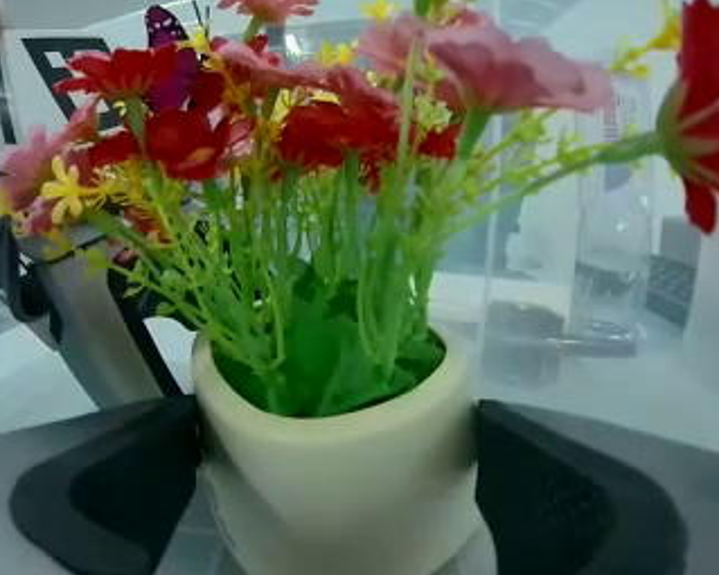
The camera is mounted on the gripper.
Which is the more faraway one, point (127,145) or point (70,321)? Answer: point (70,321)
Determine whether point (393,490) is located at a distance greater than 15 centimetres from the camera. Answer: no
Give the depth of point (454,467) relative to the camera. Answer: 8 centimetres
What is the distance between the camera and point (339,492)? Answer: 7 centimetres
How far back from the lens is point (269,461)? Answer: 7 centimetres
